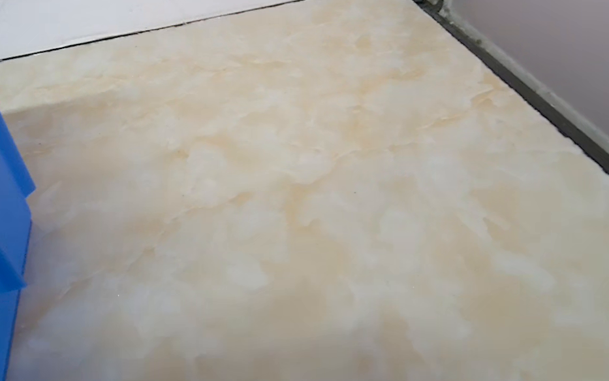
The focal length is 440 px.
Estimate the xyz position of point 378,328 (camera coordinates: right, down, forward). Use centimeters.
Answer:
(3.1, 5.7, 20.4)

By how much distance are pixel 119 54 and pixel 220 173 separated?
0.584ft

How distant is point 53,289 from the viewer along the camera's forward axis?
0.21 meters

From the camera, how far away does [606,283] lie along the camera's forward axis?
0.23m

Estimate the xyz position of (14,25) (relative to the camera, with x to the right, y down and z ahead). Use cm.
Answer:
(-28.4, -15.2, 38.7)

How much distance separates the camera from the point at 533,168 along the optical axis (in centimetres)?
27.3

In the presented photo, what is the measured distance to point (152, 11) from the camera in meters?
0.43

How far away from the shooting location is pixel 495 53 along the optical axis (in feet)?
1.47

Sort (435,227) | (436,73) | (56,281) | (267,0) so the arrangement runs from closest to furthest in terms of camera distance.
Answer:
(56,281)
(435,227)
(436,73)
(267,0)

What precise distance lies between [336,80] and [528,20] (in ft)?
0.60

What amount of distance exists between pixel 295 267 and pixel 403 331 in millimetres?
56

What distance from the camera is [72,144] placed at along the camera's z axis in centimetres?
28.4

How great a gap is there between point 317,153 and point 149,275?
12.4 cm

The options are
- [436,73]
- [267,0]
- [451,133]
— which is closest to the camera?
[451,133]

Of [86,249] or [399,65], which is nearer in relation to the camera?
[86,249]

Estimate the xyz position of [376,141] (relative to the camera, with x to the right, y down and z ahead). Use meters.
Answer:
(0.042, -0.029, 0.288)

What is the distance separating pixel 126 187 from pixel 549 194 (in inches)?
9.39

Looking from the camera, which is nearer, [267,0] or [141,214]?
[141,214]

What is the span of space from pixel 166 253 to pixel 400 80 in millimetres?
207

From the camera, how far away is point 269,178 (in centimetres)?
26.5

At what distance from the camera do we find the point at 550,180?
26.7 cm

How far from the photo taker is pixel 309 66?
0.35m
